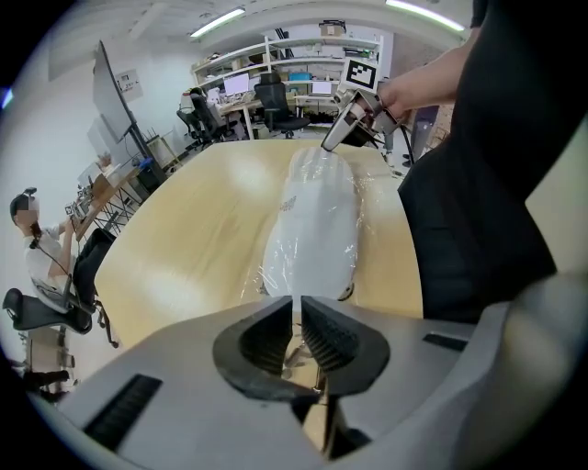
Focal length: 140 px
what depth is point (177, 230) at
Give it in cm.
20.1 cm
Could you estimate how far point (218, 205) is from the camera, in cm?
23.2 cm
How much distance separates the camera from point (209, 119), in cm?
158.0 cm
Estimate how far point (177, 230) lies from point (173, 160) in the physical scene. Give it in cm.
335.1 cm
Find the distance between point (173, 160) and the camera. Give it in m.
2.133 m
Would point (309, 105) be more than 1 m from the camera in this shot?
yes
